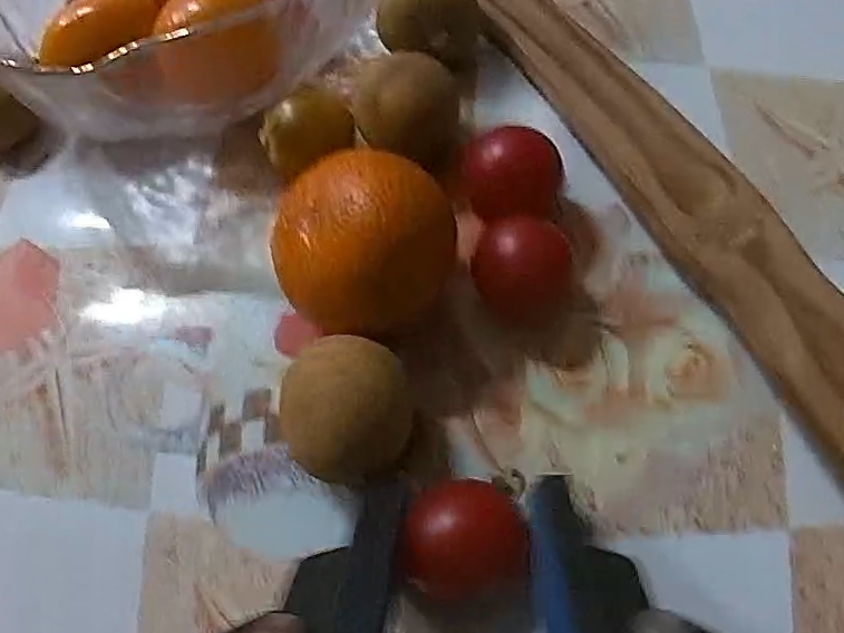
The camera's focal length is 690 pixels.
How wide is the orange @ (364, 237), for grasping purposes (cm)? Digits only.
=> 3.6
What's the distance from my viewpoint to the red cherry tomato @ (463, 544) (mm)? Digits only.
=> 109
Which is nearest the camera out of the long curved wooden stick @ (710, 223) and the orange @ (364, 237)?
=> orange
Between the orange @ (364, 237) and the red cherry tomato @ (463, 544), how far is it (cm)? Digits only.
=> 5.5
